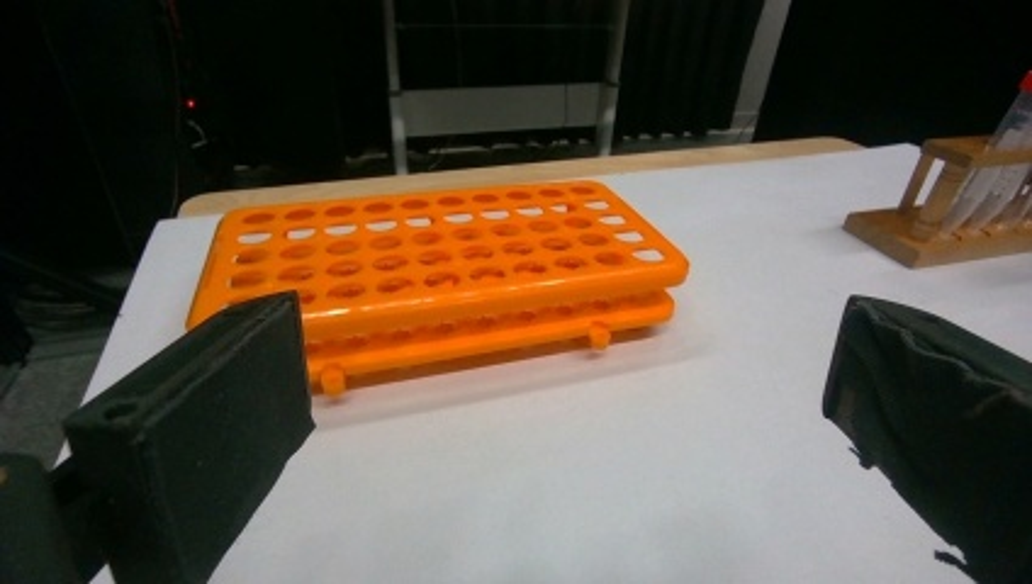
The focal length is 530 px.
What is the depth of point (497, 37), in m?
1.918
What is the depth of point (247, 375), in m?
0.072
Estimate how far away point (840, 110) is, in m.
1.290
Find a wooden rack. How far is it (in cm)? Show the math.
Location: (896, 229)
Edge pixels: (938, 139), (938, 264)
Apparent size = 264 − 139 = 125 px
Real size ≈ 9.1 cm
Depth = focal length × real size ÷ apparent size = 530 × 9.1 ÷ 125 = 38.6 cm
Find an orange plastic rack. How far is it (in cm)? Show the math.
Location: (449, 273)
Edge pixels: (192, 309), (686, 264)
Apparent size = √((686 − 192)² + (309 − 264)²) = 496 px
Real size ≈ 24.1 cm
Depth = focal length × real size ÷ apparent size = 530 × 24.1 ÷ 496 = 25.8 cm
